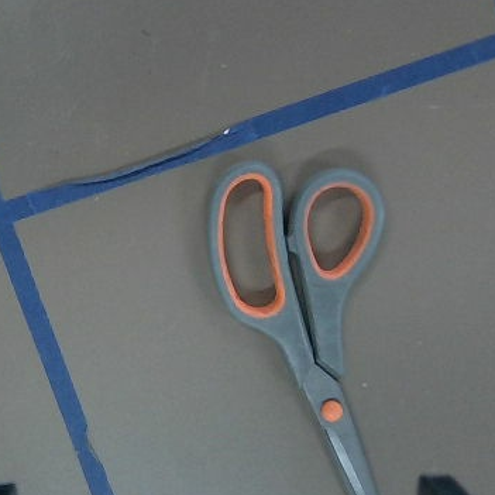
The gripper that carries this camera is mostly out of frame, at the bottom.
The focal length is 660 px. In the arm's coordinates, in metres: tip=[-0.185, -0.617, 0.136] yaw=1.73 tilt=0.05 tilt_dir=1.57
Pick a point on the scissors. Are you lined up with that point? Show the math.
Scissors: pixel (305, 325)
Spot straight below the gripper: (178, 348)
Gap right in the image ≈ 0.057 m
Gap up in the image ≈ 0.011 m
Image right, in the arm's axes = (cos(yaw), sin(yaw)) = (cos(1.73), sin(1.73)) = (-0.159, 0.987)
Image up, in the arm's axes = (-sin(yaw), cos(yaw)) = (-0.987, -0.159)
Move = gap right × image right + gap up × image up = 0.057 × (-0.159, 0.987) + 0.011 × (-0.987, -0.159) = (-0.020, 0.055) m
New position = tip + move = (-0.185, -0.617) + (-0.020, 0.055) = (-0.205, -0.562) m
Length of the move = √((-0.020)² + 0.055²) = 0.059 m
Lined up (within 0.02 m)? 0.059 ≥ 0.02, so no
